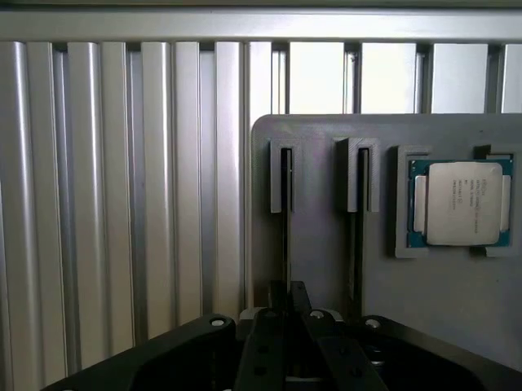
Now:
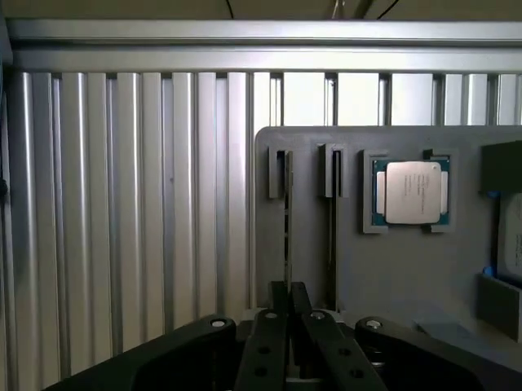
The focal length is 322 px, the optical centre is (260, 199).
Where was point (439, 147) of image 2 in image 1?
[498, 143]
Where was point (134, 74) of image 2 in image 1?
[90, 44]
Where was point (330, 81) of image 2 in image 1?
[350, 55]
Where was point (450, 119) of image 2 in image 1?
[510, 104]
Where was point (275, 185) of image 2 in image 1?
[278, 194]
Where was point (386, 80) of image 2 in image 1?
[424, 52]
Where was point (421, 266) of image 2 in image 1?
[468, 298]
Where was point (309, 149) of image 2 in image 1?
[324, 145]
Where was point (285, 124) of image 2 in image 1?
[292, 111]
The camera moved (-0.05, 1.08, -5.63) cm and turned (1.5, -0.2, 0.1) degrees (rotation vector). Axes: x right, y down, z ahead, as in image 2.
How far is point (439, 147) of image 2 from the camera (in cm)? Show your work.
Match in image 1: (498, 143)
Lens distortion: small
Corrected for the turn = (498, 143) rotated by (-1.5, 0.2, -0.1) degrees = (499, 151)
Shift in x = 499 − 439 = 60 px
Pixels from centre = 499 − 260 = 239 px
Depth = (focal length × move right − pixels from centre × move ahead) ÷ shift = (322 × (-0.05) − 239 × (-5.63)) ÷ 60 = (-16.1 − (-1345.57)) ÷ 60 = 1329.47 ÷ 60 = 22.2 cm
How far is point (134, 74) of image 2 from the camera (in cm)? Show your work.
Match in image 1: (90, 44)
Lens distortion: small
Corrected for the turn = (90, 44) rotated by (-1.5, 0.2, -0.1) degrees = (93, 55)
Shift in x = 93 − 134 = -41 px
Pixels from centre = 93 − 260 = -167 px
Depth = (focal length × move right − pixels from centre × move ahead) ÷ shift = (322 × (-0.05) − (-167) × (-5.63)) ÷ (-41) = (-16.1 − 940.21) ÷ (-41) = -956.31 ÷ (-41) = 23.3 cm
